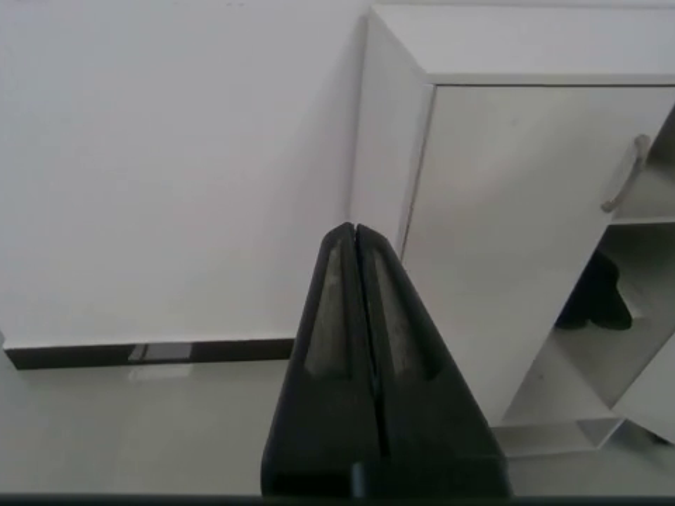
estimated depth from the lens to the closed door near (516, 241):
0.539m.
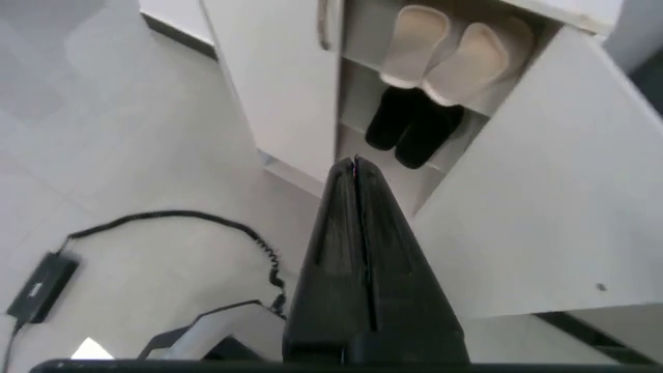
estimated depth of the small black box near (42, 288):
0.978m.
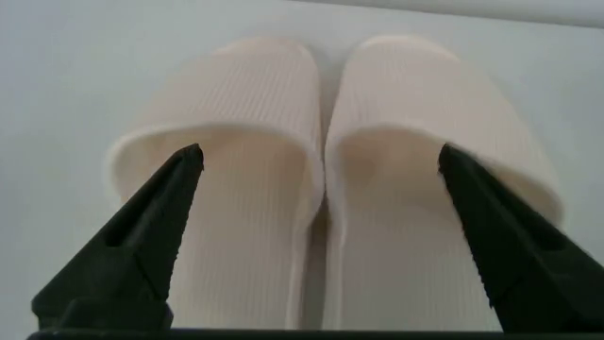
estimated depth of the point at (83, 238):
0.218m.
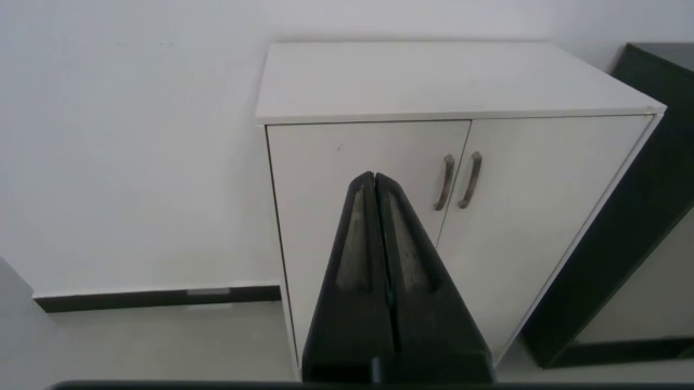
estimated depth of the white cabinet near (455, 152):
0.454m.
